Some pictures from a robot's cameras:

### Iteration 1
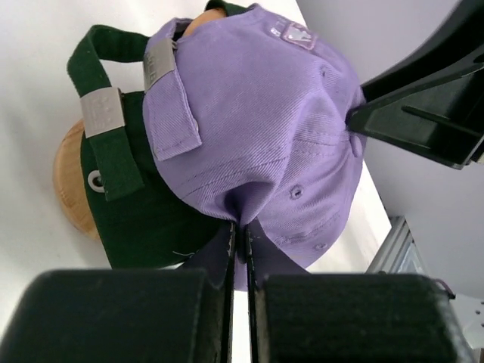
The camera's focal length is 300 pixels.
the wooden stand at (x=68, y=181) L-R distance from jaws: 16.6 cm left

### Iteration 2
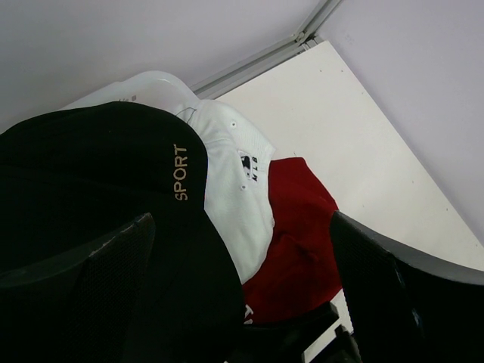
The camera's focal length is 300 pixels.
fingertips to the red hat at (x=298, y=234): 19.4 cm
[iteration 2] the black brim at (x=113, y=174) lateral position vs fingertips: 10.4 cm left
